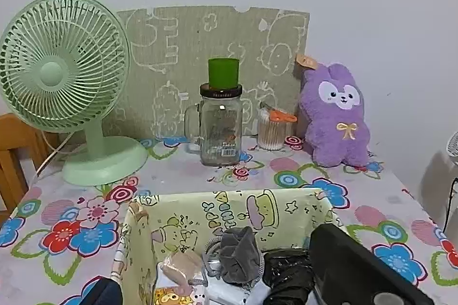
**Question:** Nudging the green desk fan so it sits nearer the image's vertical centre line means moving it which way, right or left?
**Answer:** right

**Question:** Which side of the green lid, left or right as the camera sees it, would you poke so that it slides farther from the green desk fan?
**Answer:** left

**Question:** In a depth map coloured red for near and blue for far, would the green lid be redder than the green desk fan?
**Answer:** no

